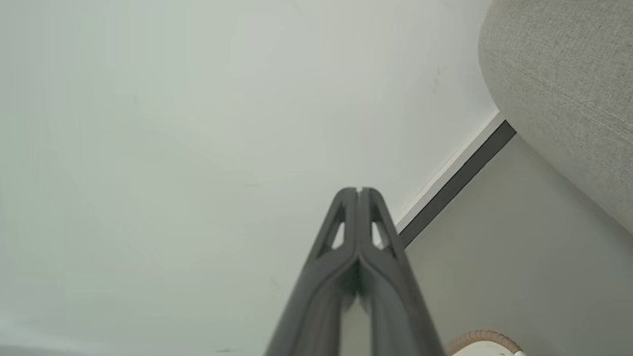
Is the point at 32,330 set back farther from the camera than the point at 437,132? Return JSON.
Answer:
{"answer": true}
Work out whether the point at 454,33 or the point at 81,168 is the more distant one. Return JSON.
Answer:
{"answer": "point at 81,168"}
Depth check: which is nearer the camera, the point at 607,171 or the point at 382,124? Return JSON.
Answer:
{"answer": "point at 607,171"}
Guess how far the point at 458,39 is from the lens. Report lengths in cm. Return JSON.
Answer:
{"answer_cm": 61.6}
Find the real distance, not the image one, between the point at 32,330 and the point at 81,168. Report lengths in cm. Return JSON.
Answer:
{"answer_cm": 49.4}
